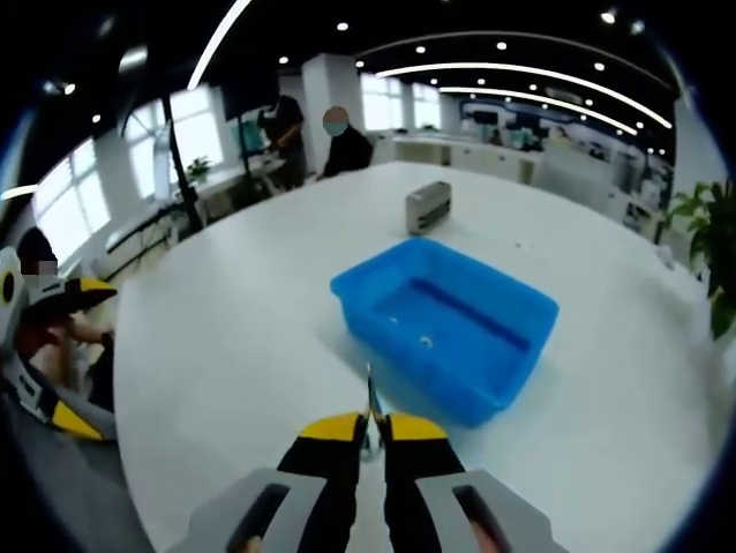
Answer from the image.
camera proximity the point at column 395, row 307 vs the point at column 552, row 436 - the point at column 552, row 436
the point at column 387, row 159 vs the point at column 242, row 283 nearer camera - the point at column 242, row 283
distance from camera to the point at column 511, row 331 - 208 millimeters
